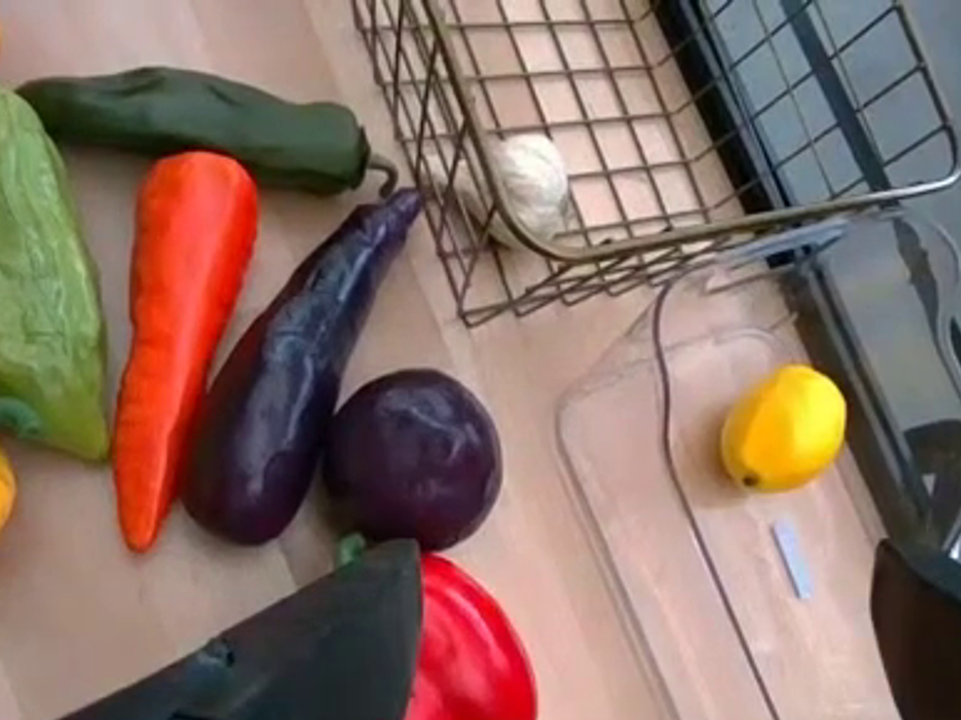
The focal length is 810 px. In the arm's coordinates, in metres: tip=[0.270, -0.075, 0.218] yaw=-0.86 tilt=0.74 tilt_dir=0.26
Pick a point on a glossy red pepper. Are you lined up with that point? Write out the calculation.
Glossy red pepper: at (444, 711)
Where the gripper would land, going straight down: (383, 656)
Error right in the picture ≈ 0.011 m
Error up in the picture ≈ -0.019 m
Picture right, in the arm's axes = (cos(yaw), sin(yaw)) = (cos(-0.86), sin(-0.86)) = (0.652, -0.758)
Picture up, in the arm's axes = (-sin(yaw), cos(yaw)) = (0.758, 0.652)
Move = error right * picture right + error up * picture up = 0.011 * (0.652, -0.758) + (-0.019) * (0.758, 0.652) = (-0.007, -0.021) m
Goal = tip + move = (0.270, -0.075) + (-0.007, -0.021) = (0.263, -0.096) m
Distance to move = sqrt((-0.007)^2 + (-0.021)^2) = 0.022 m
Lined up (within 0.02 m)? 0.022 >= 0.02, so no
